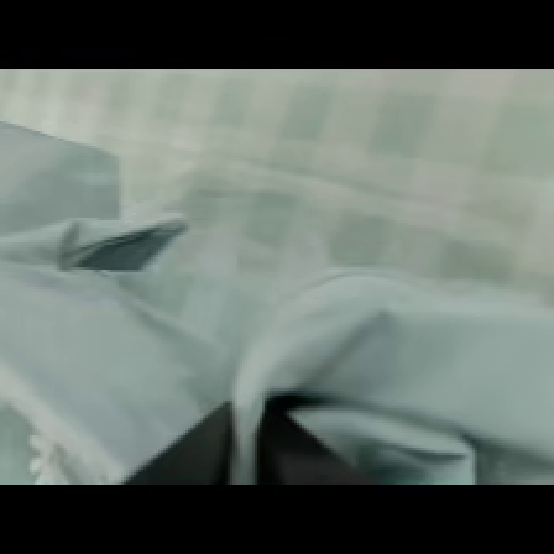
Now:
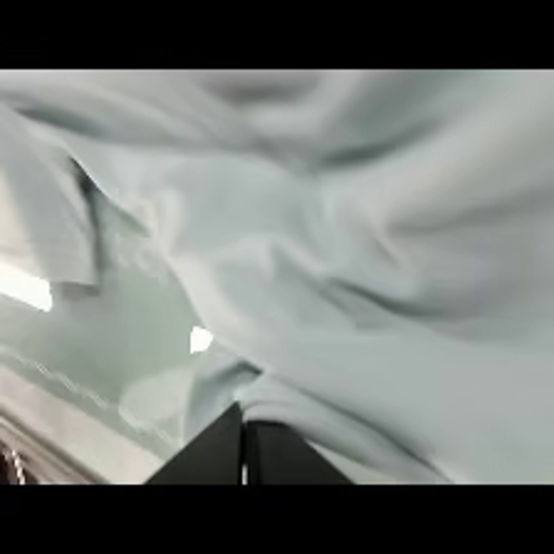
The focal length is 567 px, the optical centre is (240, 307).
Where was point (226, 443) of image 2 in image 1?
on the gripper
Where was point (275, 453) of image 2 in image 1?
on the gripper
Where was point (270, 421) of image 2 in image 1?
on the gripper
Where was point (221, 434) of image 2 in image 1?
on the gripper
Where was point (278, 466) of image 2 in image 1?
on the gripper
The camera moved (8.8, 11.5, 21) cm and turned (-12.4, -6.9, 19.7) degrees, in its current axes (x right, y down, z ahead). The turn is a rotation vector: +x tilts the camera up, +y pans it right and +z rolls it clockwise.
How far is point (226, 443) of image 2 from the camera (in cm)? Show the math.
Match in image 1: it moves with the camera, so can't triangulate
Depth by eye ~ 15.6 cm
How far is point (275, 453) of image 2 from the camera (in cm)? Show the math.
Match in image 1: it moves with the camera, so can't triangulate
Depth by eye ~ 14.9 cm
